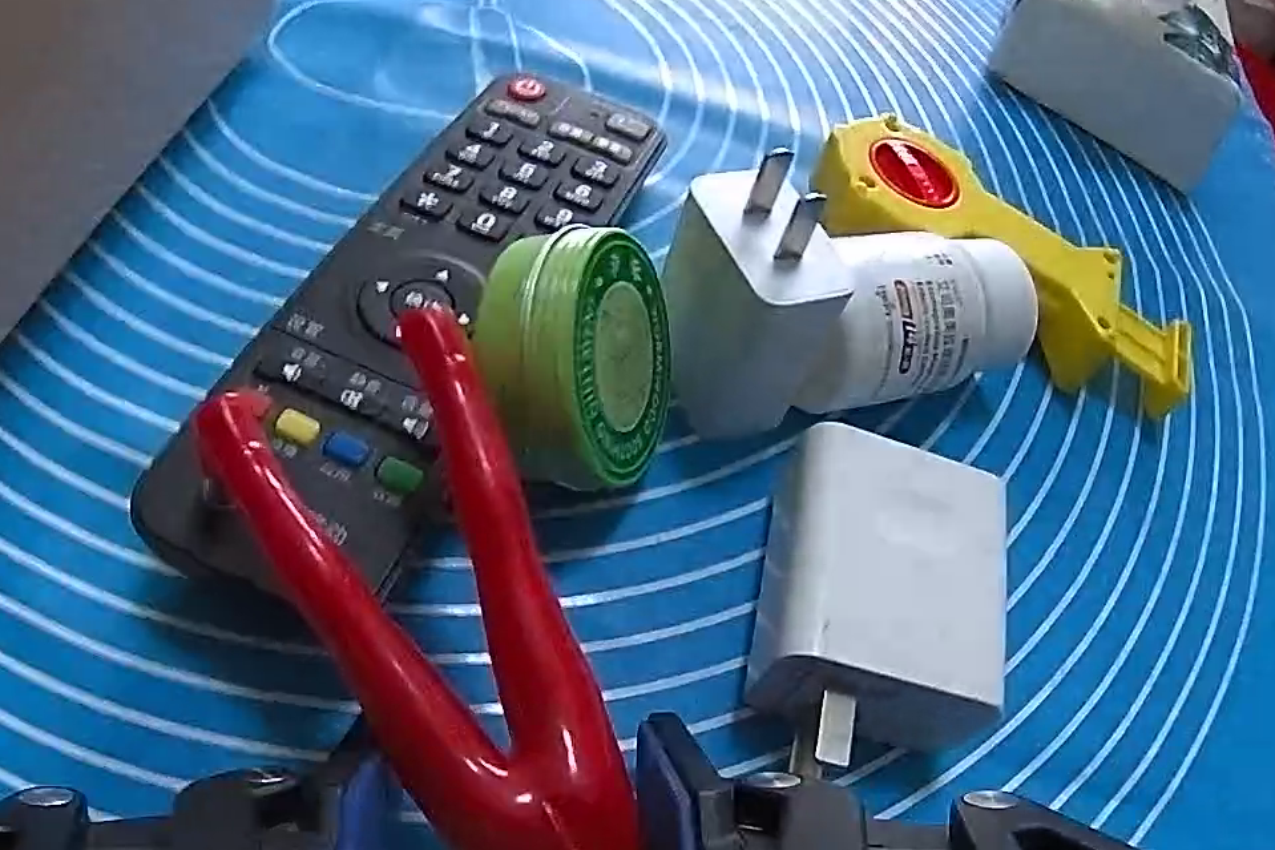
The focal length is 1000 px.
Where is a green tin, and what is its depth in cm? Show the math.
Location: (582, 355)
Edge pixels: (549, 234), (604, 492)
Size in pixels = √((604 − 549)² + (492 − 234)²) = 264 px
Actual size ≈ 4.6 cm
Distance = focal length × actual size / size in pixels = 1000 × 4.6 / 264 = 17.4 cm
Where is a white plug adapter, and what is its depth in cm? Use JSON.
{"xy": [749, 301], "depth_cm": 17.7}
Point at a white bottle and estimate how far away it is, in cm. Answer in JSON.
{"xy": [922, 319], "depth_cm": 19.2}
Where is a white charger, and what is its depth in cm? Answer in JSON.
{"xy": [888, 600], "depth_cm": 16.4}
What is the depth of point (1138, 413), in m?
0.235
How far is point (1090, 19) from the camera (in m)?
0.268
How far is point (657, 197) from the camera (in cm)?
24.7
